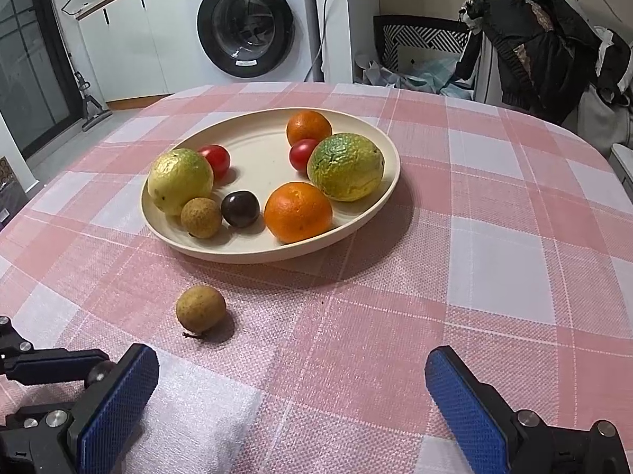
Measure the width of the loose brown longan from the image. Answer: 1.1 inches
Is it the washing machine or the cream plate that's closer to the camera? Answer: the cream plate
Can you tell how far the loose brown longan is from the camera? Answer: 6.4 inches
